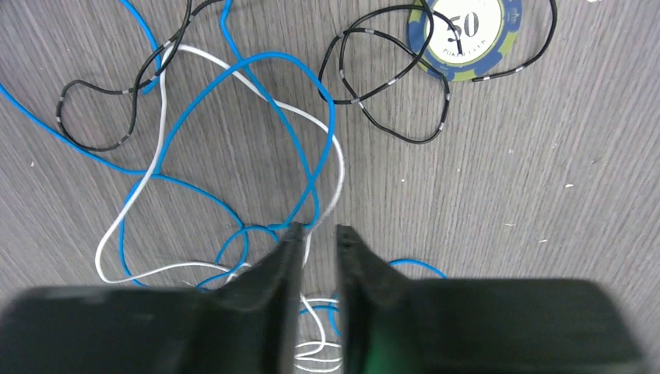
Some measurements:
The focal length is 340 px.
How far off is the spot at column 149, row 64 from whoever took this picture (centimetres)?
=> It's roughly 12.7 centimetres from the lens.
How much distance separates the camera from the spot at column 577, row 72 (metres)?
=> Maybe 0.130 metres.
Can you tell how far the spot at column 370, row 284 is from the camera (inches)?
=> Depth: 3.1 inches.
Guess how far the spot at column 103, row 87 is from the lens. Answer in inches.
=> It's 5.7 inches away.
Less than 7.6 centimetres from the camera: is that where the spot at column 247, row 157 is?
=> No.
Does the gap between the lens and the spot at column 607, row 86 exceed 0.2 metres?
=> No.
